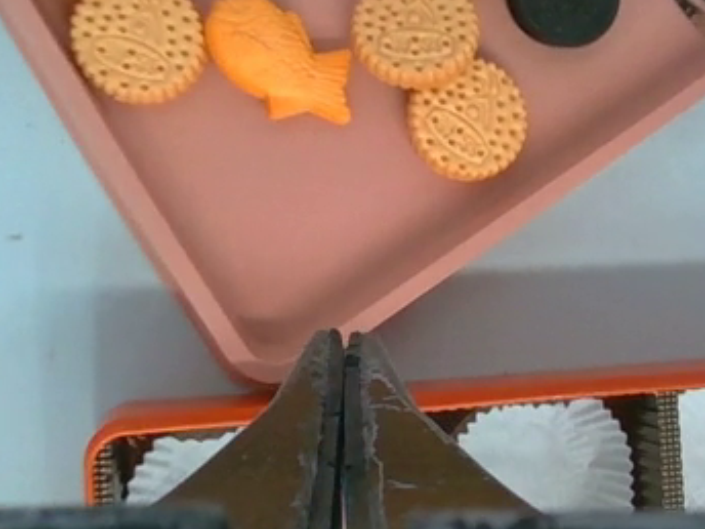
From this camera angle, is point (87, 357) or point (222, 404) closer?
point (222, 404)

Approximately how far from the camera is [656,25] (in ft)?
1.236

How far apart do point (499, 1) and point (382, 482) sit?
31.3cm

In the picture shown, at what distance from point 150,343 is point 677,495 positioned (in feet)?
0.685

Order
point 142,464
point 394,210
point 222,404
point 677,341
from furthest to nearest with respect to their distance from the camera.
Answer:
point 677,341, point 394,210, point 142,464, point 222,404

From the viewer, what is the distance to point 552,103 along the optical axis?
36.6 centimetres

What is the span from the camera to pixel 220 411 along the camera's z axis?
293mm

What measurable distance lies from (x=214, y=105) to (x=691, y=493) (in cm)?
25.8

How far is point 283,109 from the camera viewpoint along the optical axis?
33.3 centimetres

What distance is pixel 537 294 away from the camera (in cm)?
37.4

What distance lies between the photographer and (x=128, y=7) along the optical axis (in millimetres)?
320

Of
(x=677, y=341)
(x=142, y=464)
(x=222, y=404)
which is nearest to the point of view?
(x=222, y=404)

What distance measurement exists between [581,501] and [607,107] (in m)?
0.164

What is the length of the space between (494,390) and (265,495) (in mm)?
238

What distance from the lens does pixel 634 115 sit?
0.358 meters

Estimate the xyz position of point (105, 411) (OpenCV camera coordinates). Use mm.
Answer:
(-94, 56, 338)

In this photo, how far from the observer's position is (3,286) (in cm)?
33.2

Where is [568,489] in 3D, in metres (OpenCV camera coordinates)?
(0.090, 0.093, 0.366)

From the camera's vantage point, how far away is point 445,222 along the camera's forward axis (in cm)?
35.1

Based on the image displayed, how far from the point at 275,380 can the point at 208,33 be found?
0.130 meters

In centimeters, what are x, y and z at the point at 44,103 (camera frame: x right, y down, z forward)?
(-11.9, -6.2, 33.7)

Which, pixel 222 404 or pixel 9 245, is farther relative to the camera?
pixel 9 245

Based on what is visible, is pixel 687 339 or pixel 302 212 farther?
pixel 687 339
